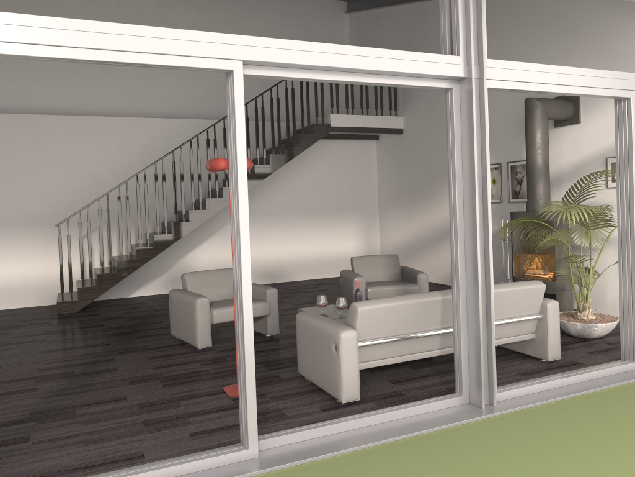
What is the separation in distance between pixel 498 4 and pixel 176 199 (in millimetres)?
5562

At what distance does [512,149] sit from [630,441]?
17.1 feet

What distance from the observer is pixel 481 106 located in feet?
12.1

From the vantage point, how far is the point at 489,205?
3668 millimetres

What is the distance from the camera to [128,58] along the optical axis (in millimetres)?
2774

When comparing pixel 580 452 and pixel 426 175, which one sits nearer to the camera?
pixel 580 452

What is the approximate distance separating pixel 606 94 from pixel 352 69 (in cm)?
219

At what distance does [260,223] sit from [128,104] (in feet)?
10.7

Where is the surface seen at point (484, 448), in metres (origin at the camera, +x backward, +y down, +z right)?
(-3.11, 1.31, 0.94)

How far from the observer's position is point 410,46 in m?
9.90

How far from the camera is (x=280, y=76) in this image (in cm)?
319

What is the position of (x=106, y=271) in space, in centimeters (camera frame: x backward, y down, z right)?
(-832, 82, -319)

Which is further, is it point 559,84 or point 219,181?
point 219,181

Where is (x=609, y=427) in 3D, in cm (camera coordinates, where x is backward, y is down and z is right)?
(-333, 127, 177)

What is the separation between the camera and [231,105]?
3059 millimetres

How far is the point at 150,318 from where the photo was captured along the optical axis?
7259 millimetres

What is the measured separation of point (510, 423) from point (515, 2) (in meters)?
6.12

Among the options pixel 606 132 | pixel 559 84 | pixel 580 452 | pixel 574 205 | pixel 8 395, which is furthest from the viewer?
pixel 606 132

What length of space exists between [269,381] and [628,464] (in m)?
2.58

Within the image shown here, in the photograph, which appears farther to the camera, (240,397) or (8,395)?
(8,395)

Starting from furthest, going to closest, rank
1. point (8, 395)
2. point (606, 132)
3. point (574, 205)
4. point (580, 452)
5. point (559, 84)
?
point (606, 132)
point (574, 205)
point (8, 395)
point (559, 84)
point (580, 452)

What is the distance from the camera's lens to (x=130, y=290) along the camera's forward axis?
362 inches

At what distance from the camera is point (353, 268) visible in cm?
728
